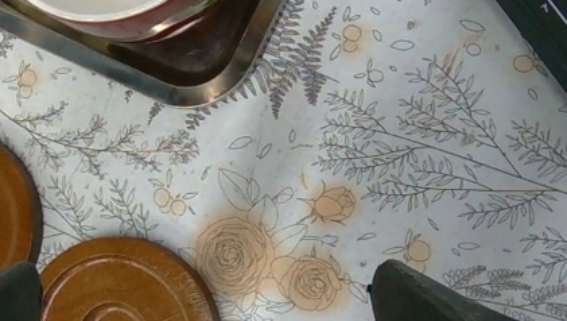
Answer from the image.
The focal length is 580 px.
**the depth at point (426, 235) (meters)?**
0.280 m

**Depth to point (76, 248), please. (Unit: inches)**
11.5 in

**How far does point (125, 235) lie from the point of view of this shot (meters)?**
0.299 m

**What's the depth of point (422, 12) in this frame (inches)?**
11.5 in

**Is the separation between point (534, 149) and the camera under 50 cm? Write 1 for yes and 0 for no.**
1

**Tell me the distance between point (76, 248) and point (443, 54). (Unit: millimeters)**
206 mm

